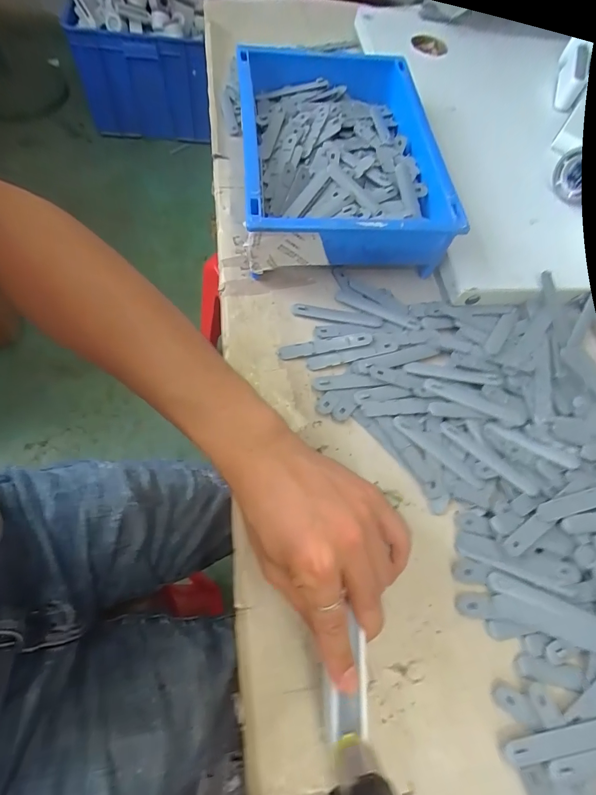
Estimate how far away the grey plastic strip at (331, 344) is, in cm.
39.3
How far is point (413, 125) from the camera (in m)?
0.424
